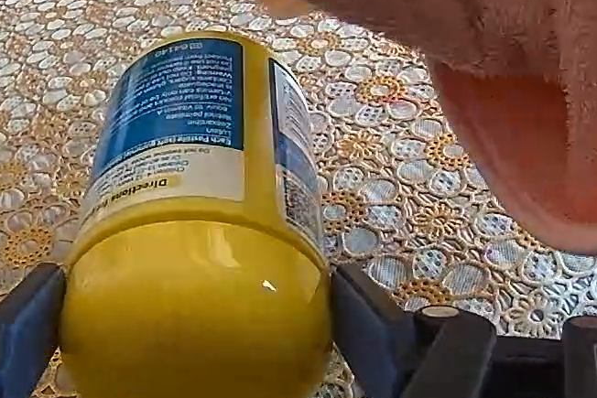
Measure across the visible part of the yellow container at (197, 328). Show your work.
Physical size ≈ 4.8 cm
Opposite edges: (79, 236), (320, 236)
Size in the image = 320 − 79 = 241 px
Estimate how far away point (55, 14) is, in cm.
39.2
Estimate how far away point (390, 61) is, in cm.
27.6
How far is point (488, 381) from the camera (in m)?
0.083
